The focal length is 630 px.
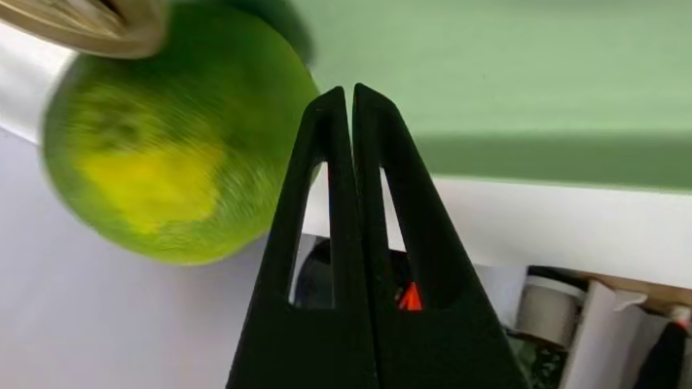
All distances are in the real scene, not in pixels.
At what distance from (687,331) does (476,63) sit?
13.714 ft

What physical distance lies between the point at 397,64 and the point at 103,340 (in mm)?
560

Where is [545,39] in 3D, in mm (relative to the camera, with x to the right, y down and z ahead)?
(41, -32, 132)

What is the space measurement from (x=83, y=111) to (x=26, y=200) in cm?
49.3

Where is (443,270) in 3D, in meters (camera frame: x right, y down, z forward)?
(0.012, 0.010, 0.084)

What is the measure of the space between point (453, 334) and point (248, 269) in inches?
27.00

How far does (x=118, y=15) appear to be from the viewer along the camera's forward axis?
0.10m

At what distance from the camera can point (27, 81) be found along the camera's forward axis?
1.117 feet

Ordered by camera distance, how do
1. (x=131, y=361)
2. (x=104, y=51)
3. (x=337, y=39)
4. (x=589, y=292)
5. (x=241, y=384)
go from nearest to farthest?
(x=241, y=384) → (x=104, y=51) → (x=337, y=39) → (x=131, y=361) → (x=589, y=292)

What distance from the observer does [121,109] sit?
0.430 feet

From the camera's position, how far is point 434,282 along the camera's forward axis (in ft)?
0.28

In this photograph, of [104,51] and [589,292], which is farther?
[589,292]

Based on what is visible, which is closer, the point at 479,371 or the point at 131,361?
the point at 479,371

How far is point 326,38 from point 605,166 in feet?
0.25

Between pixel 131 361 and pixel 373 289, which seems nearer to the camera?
pixel 373 289

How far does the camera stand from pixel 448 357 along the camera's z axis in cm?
7.2

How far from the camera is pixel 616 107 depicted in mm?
149

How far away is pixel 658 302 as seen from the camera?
12.778 ft

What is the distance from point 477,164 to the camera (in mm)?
189

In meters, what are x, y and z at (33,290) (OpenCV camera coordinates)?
(-0.293, 0.090, 0.576)

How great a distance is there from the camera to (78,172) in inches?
5.38

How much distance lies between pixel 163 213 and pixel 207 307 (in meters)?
0.60

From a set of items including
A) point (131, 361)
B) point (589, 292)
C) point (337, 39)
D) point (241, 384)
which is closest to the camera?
point (241, 384)
